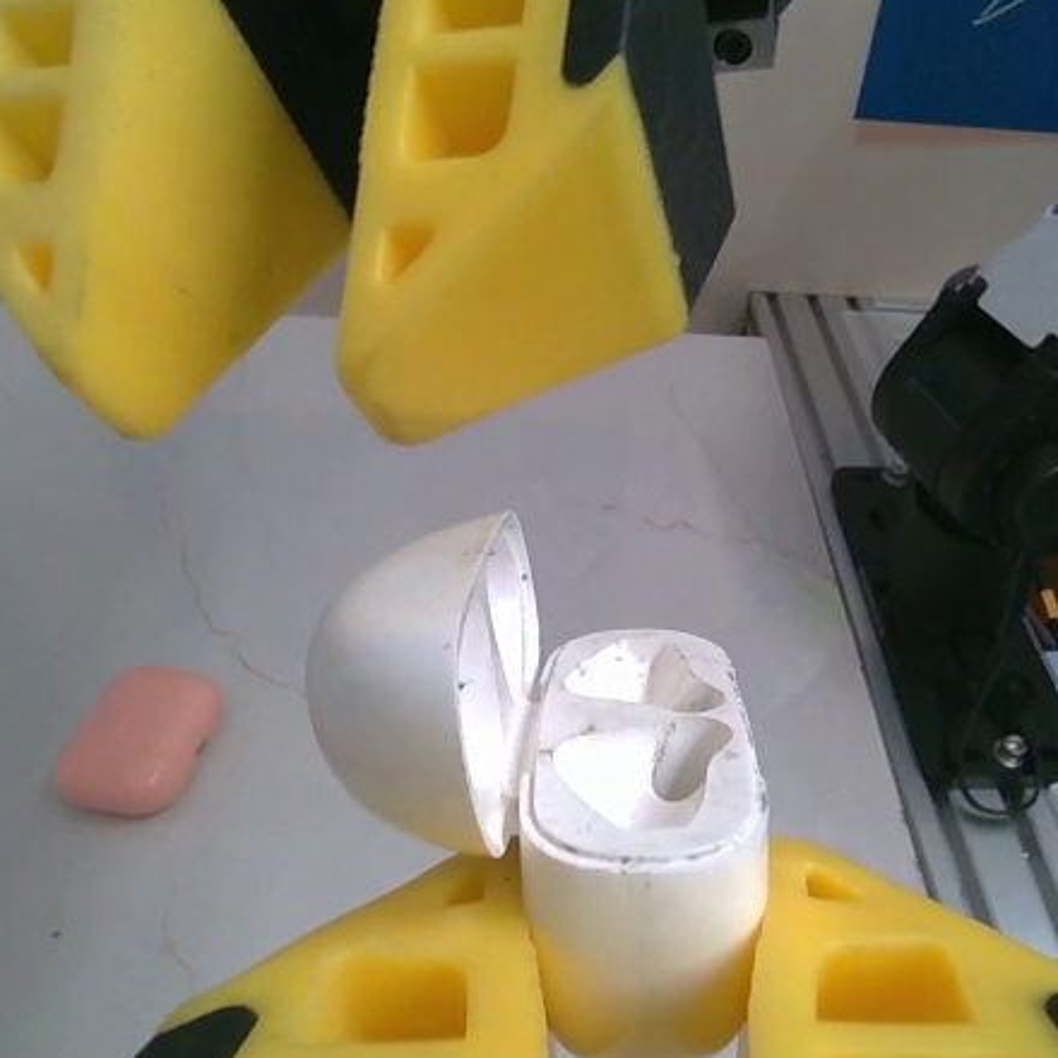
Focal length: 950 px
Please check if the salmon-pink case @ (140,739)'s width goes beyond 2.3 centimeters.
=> Yes
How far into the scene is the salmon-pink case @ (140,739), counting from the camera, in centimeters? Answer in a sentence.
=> Relative to the camera, the salmon-pink case @ (140,739) sits at a depth of 34.4 centimeters.
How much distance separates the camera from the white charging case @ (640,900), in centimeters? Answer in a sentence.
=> From where the picture was taken, the white charging case @ (640,900) is about 6.8 centimeters away.
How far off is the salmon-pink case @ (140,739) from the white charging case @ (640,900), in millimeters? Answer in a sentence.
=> The distance of the white charging case @ (640,900) from the salmon-pink case @ (140,739) is about 334 millimeters.
